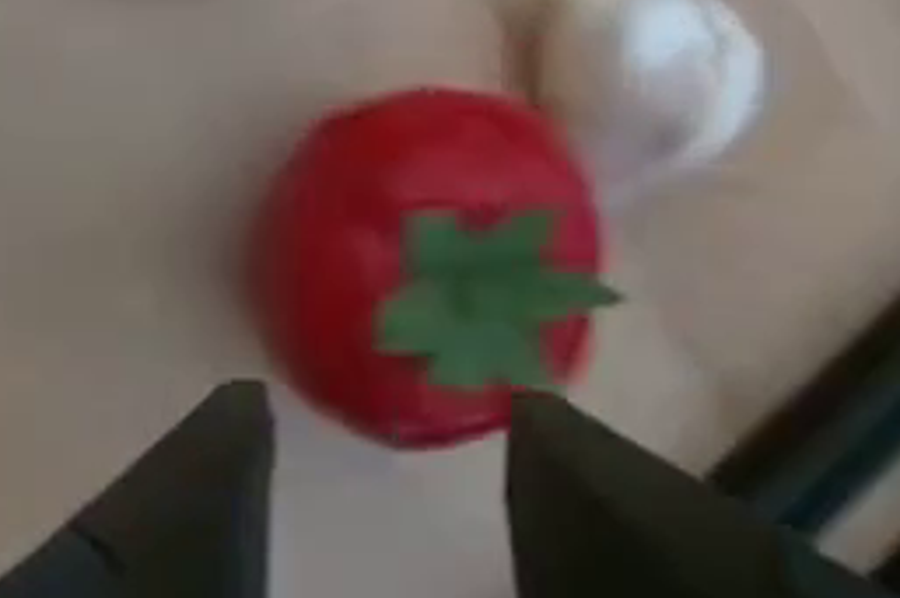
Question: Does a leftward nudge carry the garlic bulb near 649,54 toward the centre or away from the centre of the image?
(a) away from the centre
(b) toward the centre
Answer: (b)

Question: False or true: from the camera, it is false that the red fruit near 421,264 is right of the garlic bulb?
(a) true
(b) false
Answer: (a)

